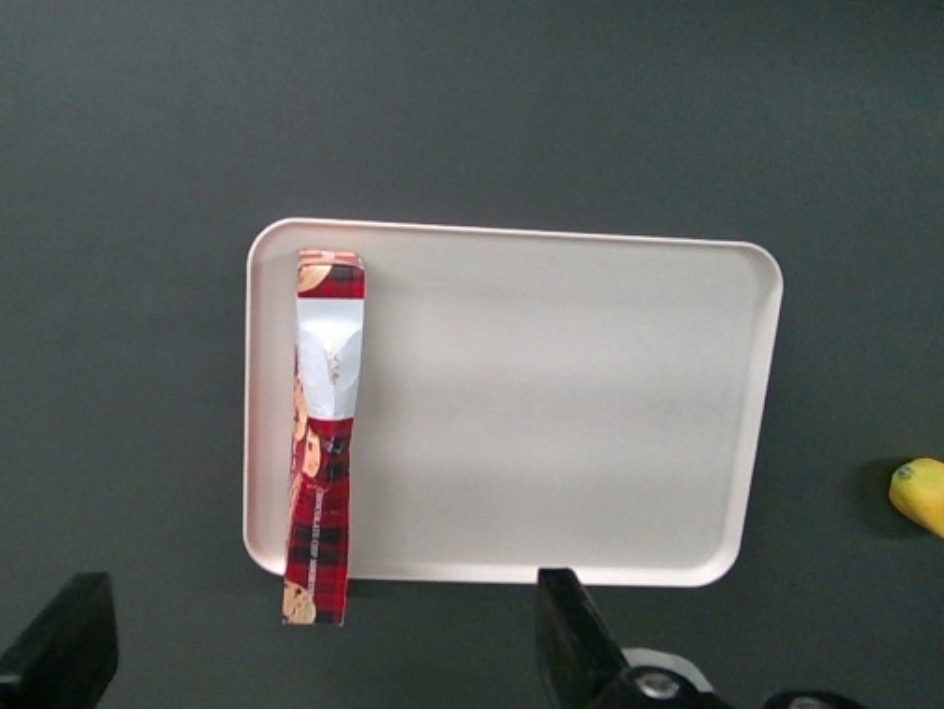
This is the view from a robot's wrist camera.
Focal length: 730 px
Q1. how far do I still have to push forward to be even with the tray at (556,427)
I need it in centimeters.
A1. 34.2

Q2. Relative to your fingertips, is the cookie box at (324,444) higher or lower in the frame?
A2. Higher

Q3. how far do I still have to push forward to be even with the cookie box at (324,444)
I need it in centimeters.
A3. 25.8

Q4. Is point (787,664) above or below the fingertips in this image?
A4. Below

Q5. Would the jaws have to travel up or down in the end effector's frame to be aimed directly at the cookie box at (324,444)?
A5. down

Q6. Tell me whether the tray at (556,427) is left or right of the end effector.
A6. right

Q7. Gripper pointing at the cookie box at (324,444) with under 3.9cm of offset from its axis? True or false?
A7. False

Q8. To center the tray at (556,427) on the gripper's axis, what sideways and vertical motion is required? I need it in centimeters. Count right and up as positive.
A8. 14.3, -6.6

